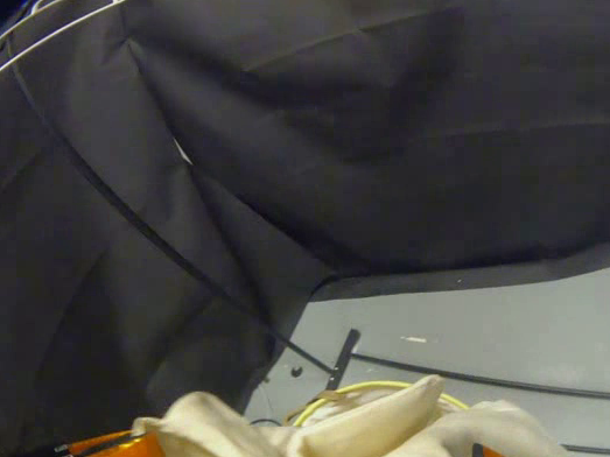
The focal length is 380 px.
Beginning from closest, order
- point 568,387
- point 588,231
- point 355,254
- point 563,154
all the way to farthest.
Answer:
point 568,387 < point 563,154 < point 588,231 < point 355,254

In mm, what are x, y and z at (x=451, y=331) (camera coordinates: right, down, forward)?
(355, 288, 827)

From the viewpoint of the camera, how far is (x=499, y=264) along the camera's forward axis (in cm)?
92.3

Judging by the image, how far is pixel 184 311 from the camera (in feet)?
2.925

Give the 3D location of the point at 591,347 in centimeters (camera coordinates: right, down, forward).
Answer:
(62.2, 29.1, 59.9)

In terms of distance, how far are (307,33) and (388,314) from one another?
2.724 ft

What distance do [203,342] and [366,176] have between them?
619 mm

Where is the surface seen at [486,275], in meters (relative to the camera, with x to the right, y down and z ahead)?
(0.493, 0.141, 0.919)

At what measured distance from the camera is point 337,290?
113.6cm

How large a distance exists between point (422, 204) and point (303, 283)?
467 millimetres

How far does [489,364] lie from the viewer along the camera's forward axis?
0.705m

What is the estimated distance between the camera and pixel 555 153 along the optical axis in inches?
26.08

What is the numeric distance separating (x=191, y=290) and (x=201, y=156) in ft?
1.333

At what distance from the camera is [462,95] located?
2.204 feet

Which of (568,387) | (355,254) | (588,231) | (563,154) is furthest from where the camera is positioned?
(355,254)

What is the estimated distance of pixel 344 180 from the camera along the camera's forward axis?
91.1 centimetres

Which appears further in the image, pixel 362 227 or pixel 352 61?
pixel 362 227

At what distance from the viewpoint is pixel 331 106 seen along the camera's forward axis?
0.797m

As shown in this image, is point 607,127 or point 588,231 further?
point 588,231

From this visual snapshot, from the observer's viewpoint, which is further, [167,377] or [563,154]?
[167,377]

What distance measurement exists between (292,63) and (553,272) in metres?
0.889

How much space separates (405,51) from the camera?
2.166ft

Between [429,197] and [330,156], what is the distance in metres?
0.264
